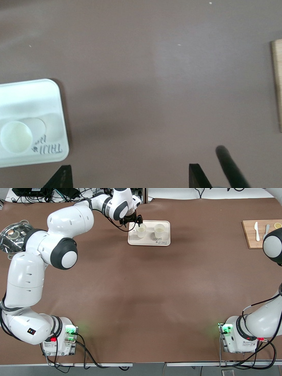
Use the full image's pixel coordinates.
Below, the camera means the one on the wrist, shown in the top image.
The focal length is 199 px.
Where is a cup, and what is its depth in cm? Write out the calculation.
Pixel: (16, 135)
Edges: (4, 148), (27, 126)
Size in pixels = √((27 - 4)² + (148 - 126)²) = 32 px
Physical size ≈ 7.1 cm
Depth = focal length × physical size / size in pixels = 199 × 7.1 / 32 = 44.2 cm
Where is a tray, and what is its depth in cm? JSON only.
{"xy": [29, 99], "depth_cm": 52.0}
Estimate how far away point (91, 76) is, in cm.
51.3
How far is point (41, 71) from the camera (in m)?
0.51
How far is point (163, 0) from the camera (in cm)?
48.9
